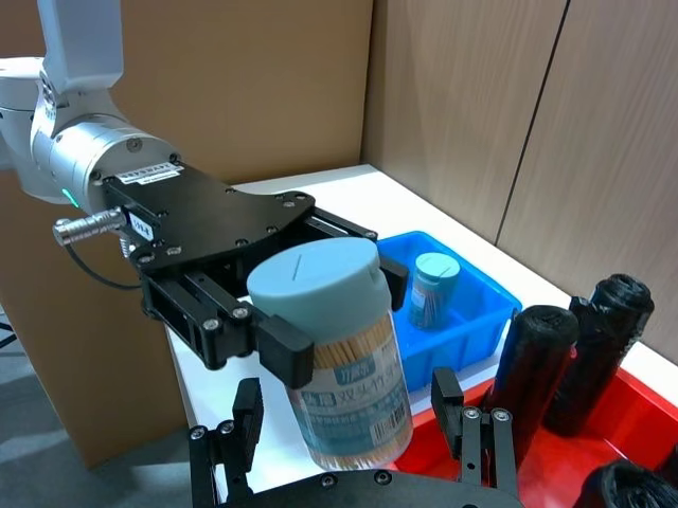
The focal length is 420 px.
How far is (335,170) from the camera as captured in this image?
2.907 feet

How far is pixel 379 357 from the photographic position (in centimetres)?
14.5

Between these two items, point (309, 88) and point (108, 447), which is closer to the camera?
point (309, 88)

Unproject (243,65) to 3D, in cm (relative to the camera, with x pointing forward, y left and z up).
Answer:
(70.9, 16.0, 32.4)

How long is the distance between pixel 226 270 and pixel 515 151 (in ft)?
1.79

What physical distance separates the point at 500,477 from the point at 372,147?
2.740 feet

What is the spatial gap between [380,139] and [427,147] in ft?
0.47

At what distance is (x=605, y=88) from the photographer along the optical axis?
0.47 meters

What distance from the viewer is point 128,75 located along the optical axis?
25.01 inches

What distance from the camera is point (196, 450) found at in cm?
13.2

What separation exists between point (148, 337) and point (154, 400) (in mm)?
198

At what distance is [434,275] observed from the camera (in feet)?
1.46

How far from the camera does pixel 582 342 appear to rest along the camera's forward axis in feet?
1.10

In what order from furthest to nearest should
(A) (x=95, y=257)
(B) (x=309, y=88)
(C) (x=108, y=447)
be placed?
(C) (x=108, y=447) → (B) (x=309, y=88) → (A) (x=95, y=257)

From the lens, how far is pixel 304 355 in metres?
0.12

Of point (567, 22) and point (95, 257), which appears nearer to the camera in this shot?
point (567, 22)

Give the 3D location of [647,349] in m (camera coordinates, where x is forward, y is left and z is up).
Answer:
(0.491, -0.370, -0.113)

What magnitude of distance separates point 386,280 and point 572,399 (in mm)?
304

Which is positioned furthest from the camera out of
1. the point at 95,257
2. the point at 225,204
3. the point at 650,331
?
the point at 95,257

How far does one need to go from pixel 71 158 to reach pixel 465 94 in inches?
22.91

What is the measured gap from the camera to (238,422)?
142mm

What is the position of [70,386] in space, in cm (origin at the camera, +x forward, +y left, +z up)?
(83.0, 53.5, -26.6)

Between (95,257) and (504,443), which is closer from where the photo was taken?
(504,443)
